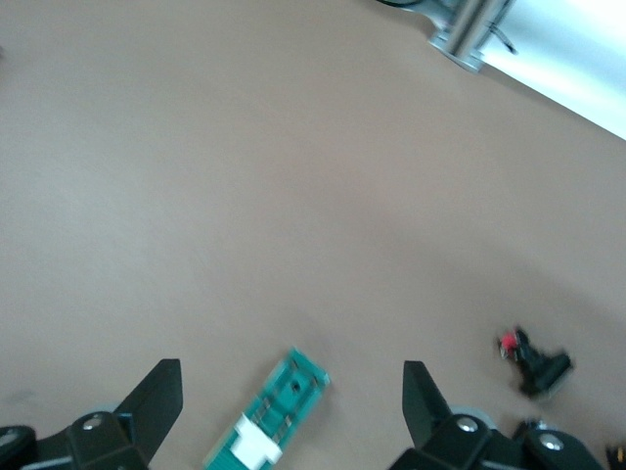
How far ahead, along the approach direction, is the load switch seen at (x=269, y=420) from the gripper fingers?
Something like 13.0 centimeters.
